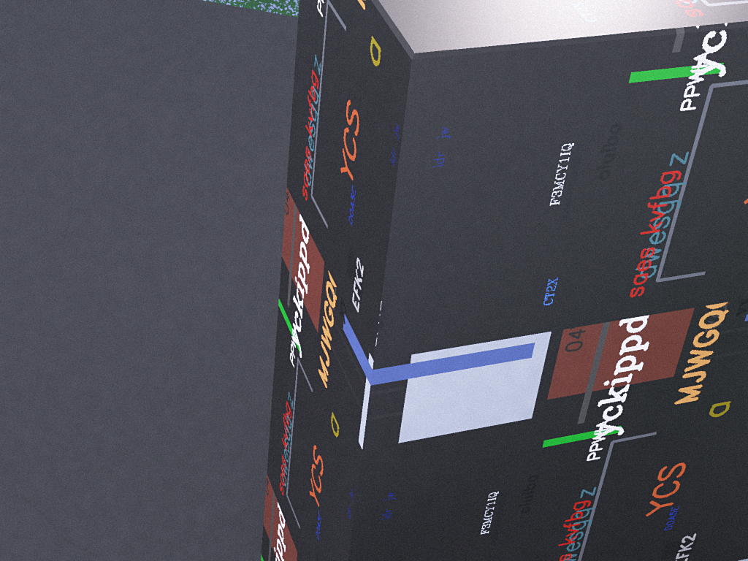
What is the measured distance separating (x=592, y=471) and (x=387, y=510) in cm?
5.2

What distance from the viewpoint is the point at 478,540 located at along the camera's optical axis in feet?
1.13

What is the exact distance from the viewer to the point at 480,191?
10.78 inches

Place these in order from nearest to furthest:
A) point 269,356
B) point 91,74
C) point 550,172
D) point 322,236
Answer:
point 550,172 < point 322,236 < point 269,356 < point 91,74

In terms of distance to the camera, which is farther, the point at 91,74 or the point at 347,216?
the point at 91,74

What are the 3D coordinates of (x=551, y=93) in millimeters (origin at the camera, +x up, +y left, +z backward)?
(34, -32, -265)

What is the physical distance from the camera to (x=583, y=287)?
300mm

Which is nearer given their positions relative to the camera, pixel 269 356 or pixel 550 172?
pixel 550 172

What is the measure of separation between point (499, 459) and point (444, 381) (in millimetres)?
33

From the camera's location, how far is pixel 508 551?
0.35 m

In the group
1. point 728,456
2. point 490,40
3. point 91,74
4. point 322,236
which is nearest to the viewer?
point 490,40

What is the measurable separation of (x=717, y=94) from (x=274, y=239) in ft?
1.06

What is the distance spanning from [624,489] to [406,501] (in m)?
0.06

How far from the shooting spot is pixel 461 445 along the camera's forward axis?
1.048ft

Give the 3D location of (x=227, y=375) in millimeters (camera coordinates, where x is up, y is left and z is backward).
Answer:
(-34, 52, -519)

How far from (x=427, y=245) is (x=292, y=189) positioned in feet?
0.21

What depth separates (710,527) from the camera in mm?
374

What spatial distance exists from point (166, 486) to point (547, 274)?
0.719 feet

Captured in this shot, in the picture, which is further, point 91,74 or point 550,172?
point 91,74

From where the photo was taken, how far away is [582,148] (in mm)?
276

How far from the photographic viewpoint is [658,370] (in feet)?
1.07

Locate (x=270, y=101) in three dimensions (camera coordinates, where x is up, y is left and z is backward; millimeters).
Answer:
(81, 47, -662)

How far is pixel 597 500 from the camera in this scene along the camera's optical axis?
0.35 m
